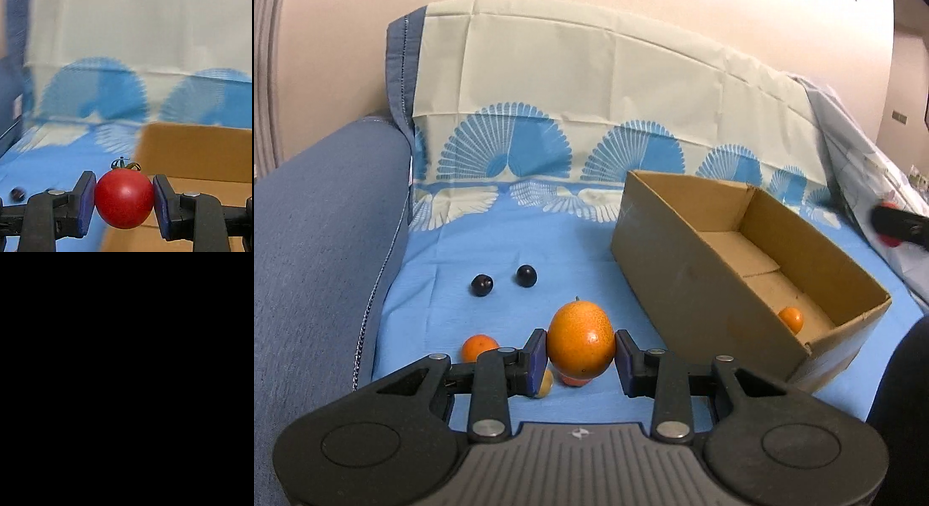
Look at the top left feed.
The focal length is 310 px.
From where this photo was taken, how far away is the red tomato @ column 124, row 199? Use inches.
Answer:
Roughly 5 inches.
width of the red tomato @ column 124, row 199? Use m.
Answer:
Roughly 0.03 meters.
